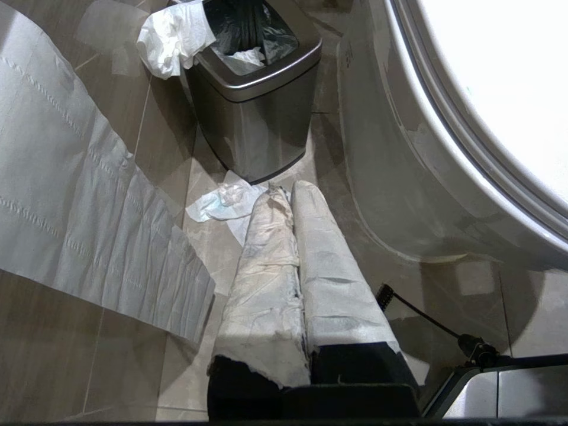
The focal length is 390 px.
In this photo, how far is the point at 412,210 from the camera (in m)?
0.569

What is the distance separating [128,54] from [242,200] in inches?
14.10

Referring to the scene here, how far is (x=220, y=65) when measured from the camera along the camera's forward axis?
1.961ft

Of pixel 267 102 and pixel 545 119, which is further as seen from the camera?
pixel 267 102

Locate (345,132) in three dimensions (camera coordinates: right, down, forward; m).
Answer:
(0.130, -0.171, 0.846)

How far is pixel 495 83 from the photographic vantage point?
350 mm

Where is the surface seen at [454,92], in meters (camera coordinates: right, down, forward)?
(0.148, -0.106, 0.351)

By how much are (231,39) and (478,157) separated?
0.530 meters

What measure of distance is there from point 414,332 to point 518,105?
444mm

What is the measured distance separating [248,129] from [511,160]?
0.437m

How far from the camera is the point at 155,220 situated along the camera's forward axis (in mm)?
366

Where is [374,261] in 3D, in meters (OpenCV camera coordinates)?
(0.171, 0.094, 0.746)

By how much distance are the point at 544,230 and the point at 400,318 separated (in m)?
0.392

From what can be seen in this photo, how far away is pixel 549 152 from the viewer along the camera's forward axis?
327mm

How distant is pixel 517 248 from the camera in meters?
0.375

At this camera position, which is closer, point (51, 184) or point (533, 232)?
point (51, 184)

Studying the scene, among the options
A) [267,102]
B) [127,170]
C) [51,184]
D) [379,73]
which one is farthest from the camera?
[267,102]

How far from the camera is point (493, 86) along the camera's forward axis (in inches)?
13.72

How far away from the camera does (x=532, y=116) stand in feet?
1.113

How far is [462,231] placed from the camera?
43.7 centimetres

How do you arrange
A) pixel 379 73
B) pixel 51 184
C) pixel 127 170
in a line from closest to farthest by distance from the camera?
pixel 51 184 < pixel 127 170 < pixel 379 73

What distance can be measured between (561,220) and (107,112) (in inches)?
19.52

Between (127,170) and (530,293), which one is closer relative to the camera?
(127,170)
